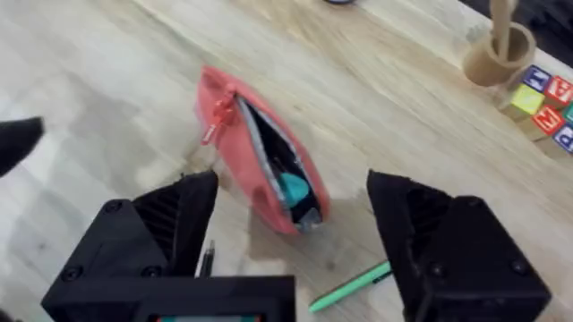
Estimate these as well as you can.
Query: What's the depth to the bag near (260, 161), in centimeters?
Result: 33.8 cm
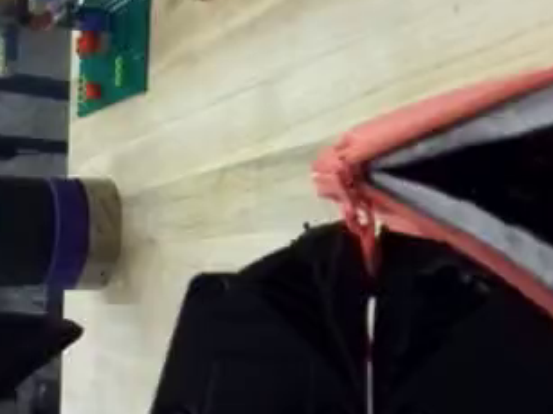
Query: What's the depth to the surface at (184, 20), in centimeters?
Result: 50.8 cm
